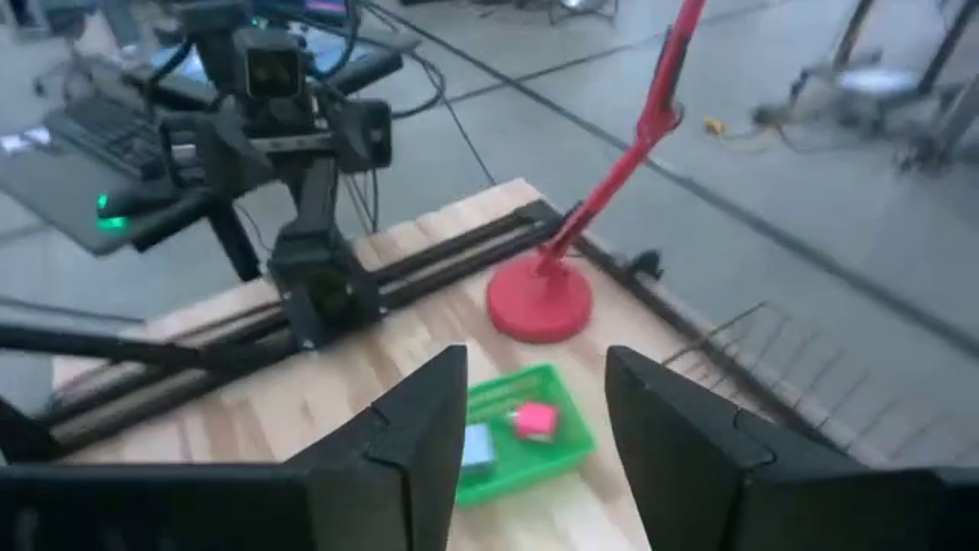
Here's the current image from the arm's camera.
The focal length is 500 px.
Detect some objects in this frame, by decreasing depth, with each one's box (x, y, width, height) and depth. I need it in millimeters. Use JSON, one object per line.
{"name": "black keyboard", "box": [44, 95, 117, 84], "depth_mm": 986}
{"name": "red desk lamp", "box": [486, 0, 219, 343], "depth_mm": 676}
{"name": "green plastic tray", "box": [456, 364, 139, 143], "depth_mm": 533}
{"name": "pink block", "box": [512, 403, 46, 38], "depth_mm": 532}

